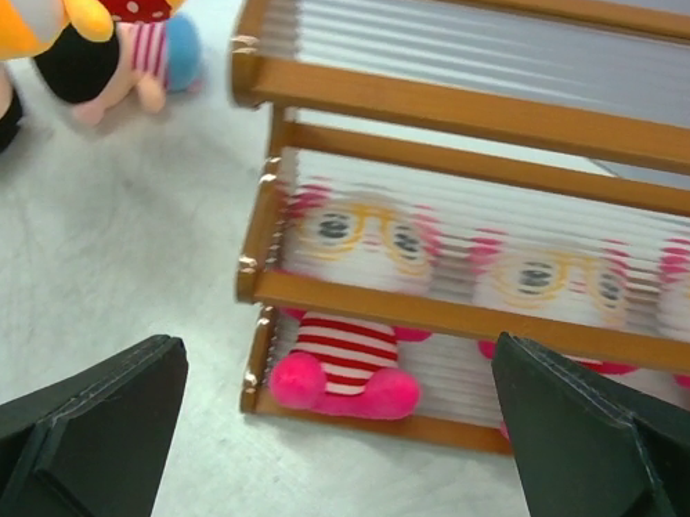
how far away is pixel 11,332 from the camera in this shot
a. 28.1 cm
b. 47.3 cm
b.
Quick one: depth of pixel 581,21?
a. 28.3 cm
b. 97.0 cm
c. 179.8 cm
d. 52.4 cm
a.
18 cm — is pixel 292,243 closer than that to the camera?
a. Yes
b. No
b.
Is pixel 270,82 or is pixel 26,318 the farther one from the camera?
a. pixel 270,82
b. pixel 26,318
b.
